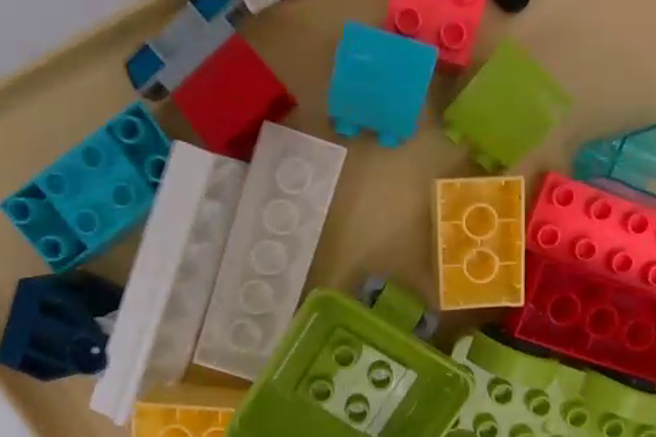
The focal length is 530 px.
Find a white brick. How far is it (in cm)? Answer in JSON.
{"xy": [272, 252], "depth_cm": 20.4}
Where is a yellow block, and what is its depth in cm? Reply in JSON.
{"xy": [480, 242], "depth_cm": 19.6}
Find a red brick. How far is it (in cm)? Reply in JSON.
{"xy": [606, 230], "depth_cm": 20.7}
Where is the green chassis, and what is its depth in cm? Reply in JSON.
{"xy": [549, 432], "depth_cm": 20.8}
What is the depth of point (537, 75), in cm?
18.1
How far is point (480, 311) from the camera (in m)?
0.224
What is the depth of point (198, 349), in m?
0.210
